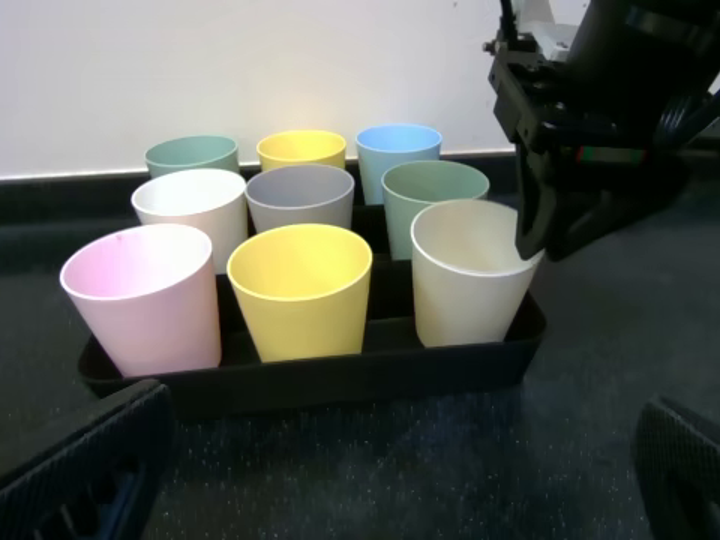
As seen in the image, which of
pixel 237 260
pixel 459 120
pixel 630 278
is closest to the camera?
pixel 237 260

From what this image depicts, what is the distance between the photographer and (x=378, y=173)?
16.23 inches

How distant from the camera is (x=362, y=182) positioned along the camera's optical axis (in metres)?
0.438

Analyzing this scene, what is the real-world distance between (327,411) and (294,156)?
0.238m

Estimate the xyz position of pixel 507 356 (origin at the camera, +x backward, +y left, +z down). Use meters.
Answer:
(-0.268, -0.083, 0.048)

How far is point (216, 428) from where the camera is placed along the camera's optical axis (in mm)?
275

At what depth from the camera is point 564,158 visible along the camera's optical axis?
175mm

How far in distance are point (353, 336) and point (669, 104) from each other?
179mm

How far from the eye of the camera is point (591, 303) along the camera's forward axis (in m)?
0.358

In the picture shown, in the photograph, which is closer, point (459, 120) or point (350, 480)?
point (350, 480)

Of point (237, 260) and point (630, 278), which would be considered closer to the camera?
point (237, 260)

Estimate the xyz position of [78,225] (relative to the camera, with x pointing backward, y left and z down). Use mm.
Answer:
(-485, 275, -43)

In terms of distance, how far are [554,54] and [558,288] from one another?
0.203 metres

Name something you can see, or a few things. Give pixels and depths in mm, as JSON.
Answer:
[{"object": "black tray", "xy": [302, 386], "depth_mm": 270}]

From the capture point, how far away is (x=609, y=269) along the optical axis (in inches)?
15.69

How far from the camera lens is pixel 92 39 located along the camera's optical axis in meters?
0.411

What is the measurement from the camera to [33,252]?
0.447 meters

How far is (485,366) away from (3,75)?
1.512 ft
